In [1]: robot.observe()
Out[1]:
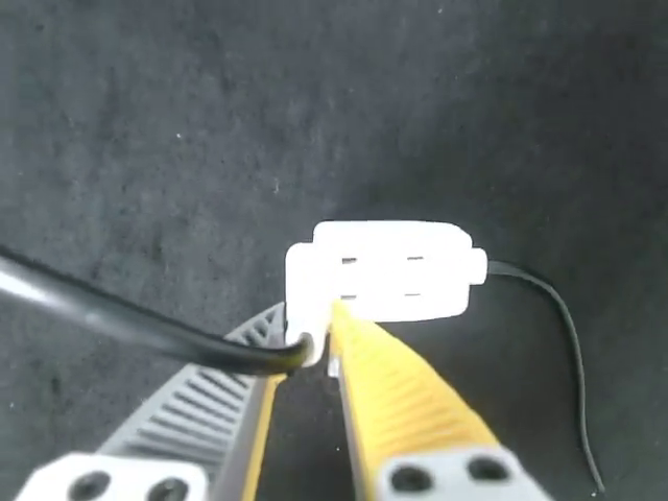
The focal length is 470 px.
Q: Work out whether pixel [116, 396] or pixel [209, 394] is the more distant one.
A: pixel [116, 396]
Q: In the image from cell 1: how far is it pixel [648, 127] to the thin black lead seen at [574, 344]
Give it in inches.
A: ~3.2 inches
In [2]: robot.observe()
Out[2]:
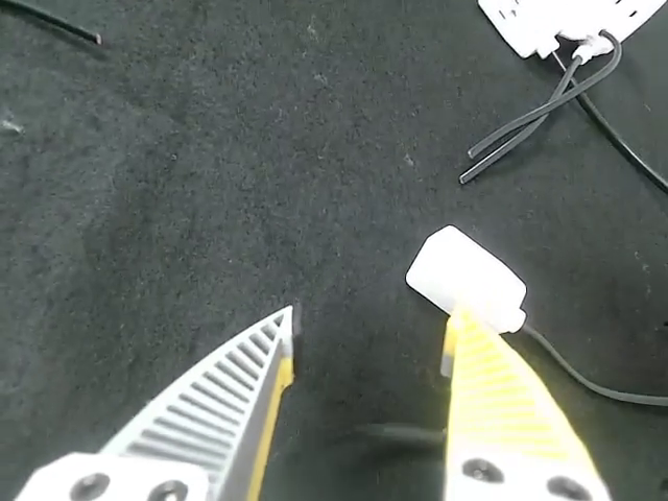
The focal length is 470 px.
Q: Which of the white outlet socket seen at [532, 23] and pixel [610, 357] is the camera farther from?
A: the white outlet socket seen at [532, 23]
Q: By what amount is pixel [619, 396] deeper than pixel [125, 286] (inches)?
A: ~1.6 inches
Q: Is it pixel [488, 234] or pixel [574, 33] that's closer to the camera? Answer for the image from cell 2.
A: pixel [488, 234]
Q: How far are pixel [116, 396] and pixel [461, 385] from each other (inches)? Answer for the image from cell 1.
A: ~5.2 inches
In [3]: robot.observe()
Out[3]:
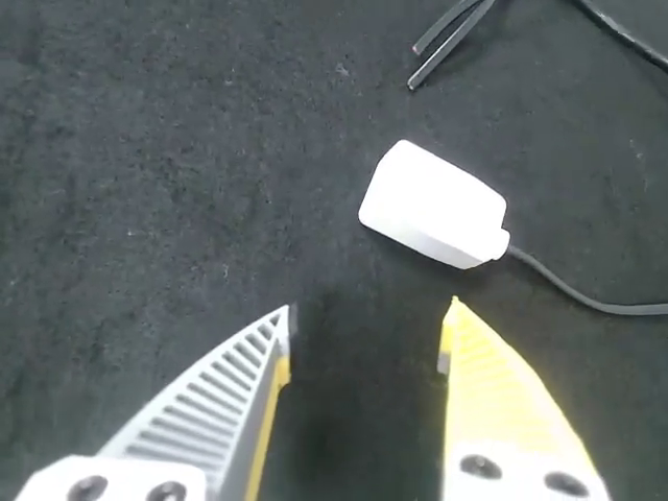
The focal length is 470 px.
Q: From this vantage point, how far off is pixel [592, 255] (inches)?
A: ~7.9 inches
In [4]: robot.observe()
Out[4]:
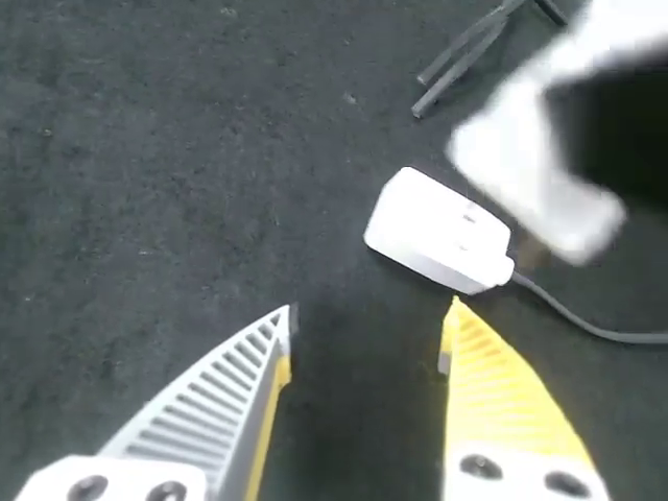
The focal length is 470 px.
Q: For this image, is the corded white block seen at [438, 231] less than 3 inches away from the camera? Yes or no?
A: no
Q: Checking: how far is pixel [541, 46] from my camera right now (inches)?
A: ~9.7 inches
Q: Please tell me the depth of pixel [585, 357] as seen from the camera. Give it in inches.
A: ~7.6 inches
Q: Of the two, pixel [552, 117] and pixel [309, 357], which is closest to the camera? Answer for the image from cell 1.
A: pixel [309, 357]
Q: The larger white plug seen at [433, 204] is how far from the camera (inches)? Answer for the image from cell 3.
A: ~6.6 inches
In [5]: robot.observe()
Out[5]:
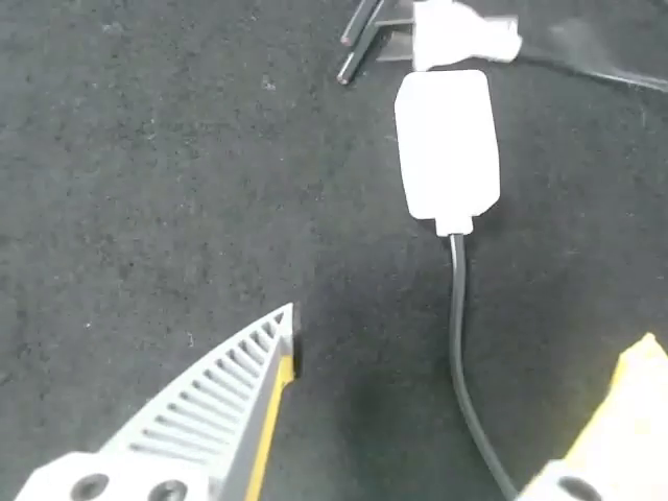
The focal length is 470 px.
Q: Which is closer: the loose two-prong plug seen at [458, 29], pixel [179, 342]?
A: pixel [179, 342]
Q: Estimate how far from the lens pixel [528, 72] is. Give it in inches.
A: ~7.6 inches
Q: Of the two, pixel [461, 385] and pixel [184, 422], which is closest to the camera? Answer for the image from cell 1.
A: pixel [184, 422]
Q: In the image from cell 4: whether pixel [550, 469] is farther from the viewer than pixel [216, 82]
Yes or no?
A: no
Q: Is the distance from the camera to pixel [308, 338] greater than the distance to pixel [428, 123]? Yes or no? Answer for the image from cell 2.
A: no
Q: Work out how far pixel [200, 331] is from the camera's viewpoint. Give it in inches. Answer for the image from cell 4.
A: ~6.3 inches
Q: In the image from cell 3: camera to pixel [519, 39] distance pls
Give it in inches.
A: ~9.0 inches
